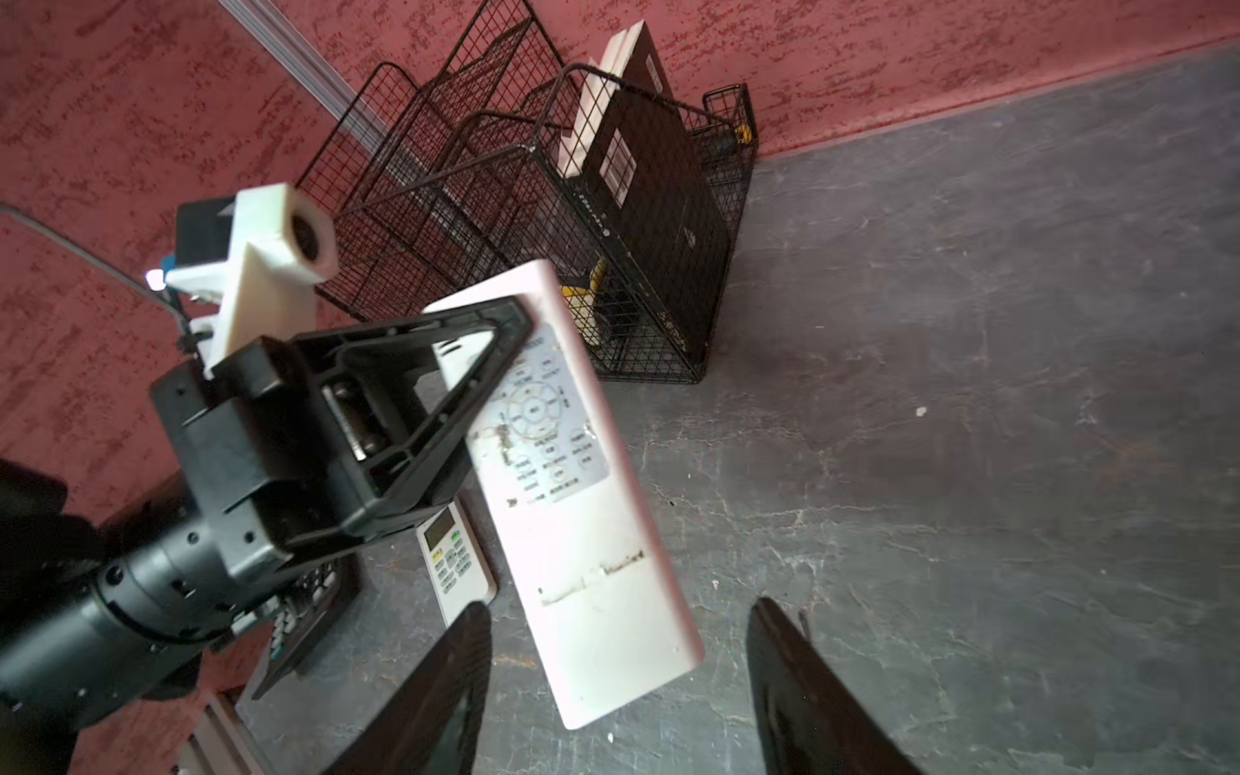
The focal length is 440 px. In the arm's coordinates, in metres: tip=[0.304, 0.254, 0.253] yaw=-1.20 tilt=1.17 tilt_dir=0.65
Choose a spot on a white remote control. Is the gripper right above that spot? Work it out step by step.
White remote control: at (462, 582)
Where the gripper would land: (825, 675)
Offset right in the image: about -0.298 m
Offset up in the image: about 0.079 m
Image right, in the arm's axes = (cos(yaw), sin(yaw)) = (cos(-1.20), sin(-1.20)) = (0.362, -0.932)
Image up, in the arm's axes = (-sin(yaw), cos(yaw)) = (0.932, 0.362)
Move = offset right * image right + offset up * image up = -0.298 * (0.362, -0.932) + 0.079 * (0.932, 0.362) = (-0.034, 0.306) m
Goal = tip + move = (0.304, 0.254) + (-0.034, 0.306) = (0.270, 0.560) m
Length of the move = sqrt((-0.034)^2 + 0.306^2) = 0.308 m
Lined up (within 0.02 m)? 0.308 >= 0.02, so no
